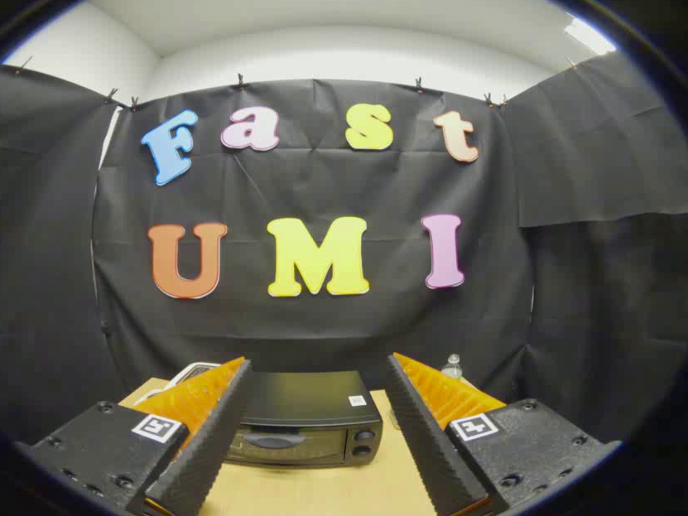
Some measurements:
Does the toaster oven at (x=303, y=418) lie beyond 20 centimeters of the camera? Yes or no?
Yes.
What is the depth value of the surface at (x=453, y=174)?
About 101.3 centimeters.
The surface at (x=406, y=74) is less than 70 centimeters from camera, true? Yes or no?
No.
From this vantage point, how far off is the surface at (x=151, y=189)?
About 80.5 centimeters.
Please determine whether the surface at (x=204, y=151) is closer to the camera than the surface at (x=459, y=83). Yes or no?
Yes.
